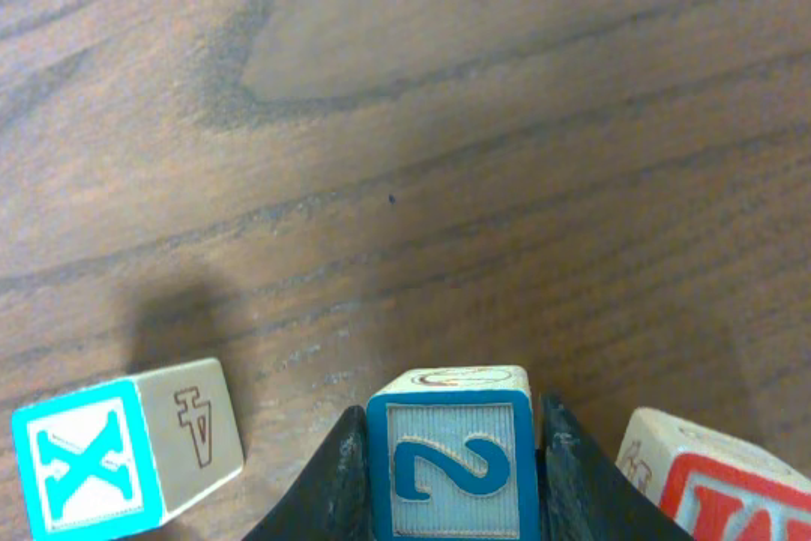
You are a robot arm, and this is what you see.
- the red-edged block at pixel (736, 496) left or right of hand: right
